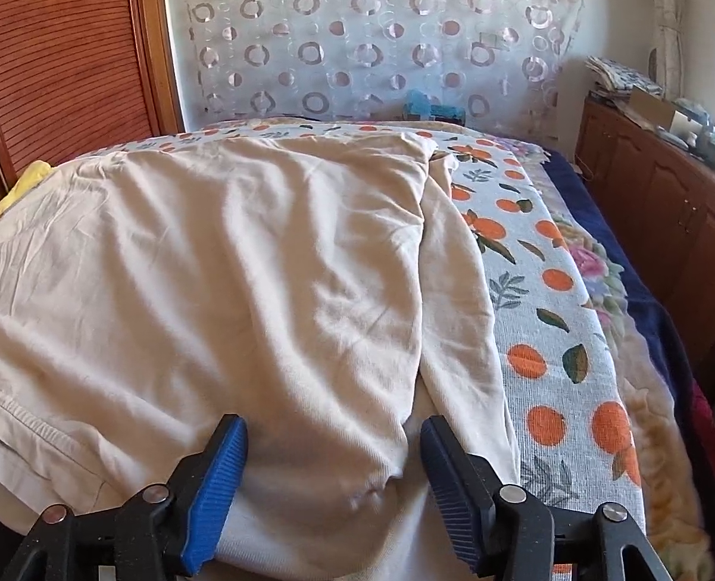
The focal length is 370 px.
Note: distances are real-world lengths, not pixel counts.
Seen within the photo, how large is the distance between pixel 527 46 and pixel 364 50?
0.92 meters

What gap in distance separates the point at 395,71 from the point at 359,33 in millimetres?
303

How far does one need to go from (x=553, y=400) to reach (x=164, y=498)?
16.4cm

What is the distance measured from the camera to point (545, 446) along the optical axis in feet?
0.45

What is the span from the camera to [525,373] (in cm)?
16.5

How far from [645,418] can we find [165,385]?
679 millimetres

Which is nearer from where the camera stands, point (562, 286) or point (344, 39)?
point (562, 286)

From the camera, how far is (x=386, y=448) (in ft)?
0.37

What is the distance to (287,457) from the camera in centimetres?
11.6

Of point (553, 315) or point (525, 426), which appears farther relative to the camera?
point (553, 315)

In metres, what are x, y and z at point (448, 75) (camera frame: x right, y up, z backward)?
(0.531, 1.237, -1.814)

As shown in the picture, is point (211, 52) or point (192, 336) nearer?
point (192, 336)

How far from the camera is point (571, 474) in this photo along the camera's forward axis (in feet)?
0.41

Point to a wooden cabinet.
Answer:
(694, 209)

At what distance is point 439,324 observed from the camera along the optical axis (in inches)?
6.70

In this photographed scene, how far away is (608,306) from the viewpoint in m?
0.65

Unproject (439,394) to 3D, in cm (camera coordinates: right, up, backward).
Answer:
(3.2, -4.0, -13.9)

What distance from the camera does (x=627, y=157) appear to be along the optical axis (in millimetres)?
1277
